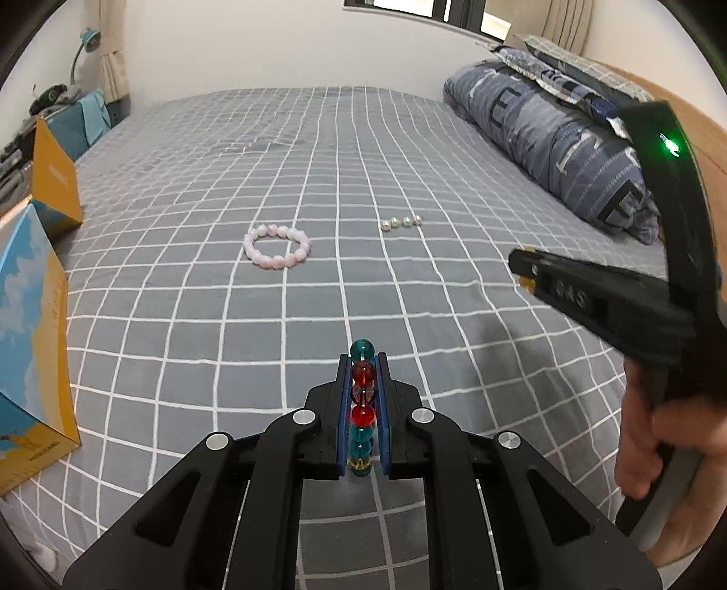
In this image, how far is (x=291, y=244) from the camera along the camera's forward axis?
0.280 metres

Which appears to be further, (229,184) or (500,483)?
(229,184)

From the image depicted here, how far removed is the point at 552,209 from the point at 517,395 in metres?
0.487

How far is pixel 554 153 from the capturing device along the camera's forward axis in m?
0.498

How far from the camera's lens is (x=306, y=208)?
1.106ft

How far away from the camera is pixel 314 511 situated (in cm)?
12.5

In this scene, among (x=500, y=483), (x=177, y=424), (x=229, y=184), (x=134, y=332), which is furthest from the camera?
(x=229, y=184)

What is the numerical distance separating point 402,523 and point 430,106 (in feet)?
3.885

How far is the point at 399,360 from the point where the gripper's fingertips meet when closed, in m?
0.081

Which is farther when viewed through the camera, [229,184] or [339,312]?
[229,184]

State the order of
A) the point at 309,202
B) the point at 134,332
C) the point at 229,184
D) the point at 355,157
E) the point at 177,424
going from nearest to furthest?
the point at 177,424
the point at 134,332
the point at 309,202
the point at 229,184
the point at 355,157

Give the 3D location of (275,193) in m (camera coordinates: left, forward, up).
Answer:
(0.122, 0.363, 0.149)

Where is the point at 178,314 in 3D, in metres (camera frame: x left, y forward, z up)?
(0.157, 0.203, -0.013)

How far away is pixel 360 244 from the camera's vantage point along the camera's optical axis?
29.3 centimetres

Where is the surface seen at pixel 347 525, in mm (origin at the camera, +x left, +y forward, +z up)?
(8, 121, -130)

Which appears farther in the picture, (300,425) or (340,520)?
(340,520)

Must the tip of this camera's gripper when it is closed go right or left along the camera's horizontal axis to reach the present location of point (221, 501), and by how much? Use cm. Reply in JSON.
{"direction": "left", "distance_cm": 3.2}

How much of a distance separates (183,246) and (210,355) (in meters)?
0.152

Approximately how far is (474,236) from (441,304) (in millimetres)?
143

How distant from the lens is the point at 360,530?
0.119 m

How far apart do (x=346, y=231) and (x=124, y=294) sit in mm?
253

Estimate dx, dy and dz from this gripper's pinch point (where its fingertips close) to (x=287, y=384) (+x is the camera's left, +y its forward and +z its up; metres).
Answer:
(0.050, 0.050, -0.024)

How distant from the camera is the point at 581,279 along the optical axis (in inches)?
3.33

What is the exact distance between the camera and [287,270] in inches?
9.93

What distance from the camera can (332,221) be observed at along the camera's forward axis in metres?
0.320

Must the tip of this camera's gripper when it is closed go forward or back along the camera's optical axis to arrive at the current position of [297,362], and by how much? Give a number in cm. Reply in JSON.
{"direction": "forward", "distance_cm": 6.3}

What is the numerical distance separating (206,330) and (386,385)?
6.71 inches
